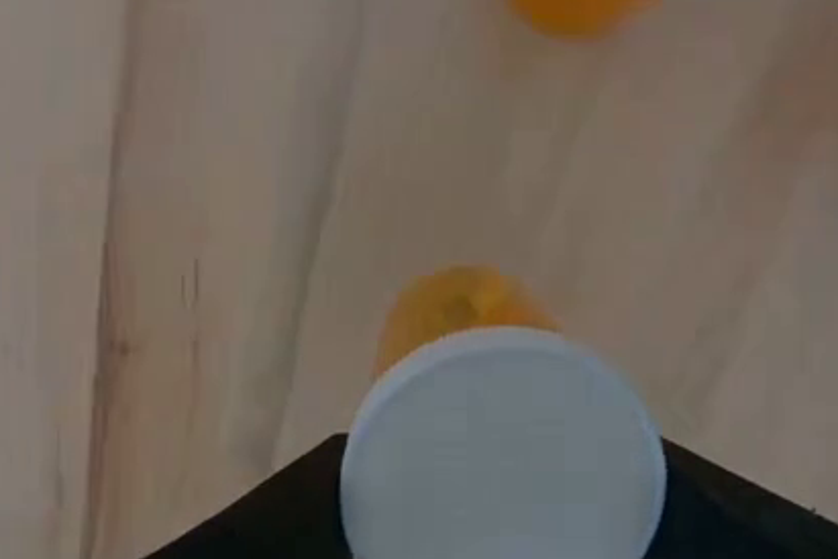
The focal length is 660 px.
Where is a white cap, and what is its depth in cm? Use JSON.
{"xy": [504, 474], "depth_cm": 8.7}
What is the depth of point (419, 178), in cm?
18.0
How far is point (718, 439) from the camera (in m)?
0.23
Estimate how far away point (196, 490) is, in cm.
24.7
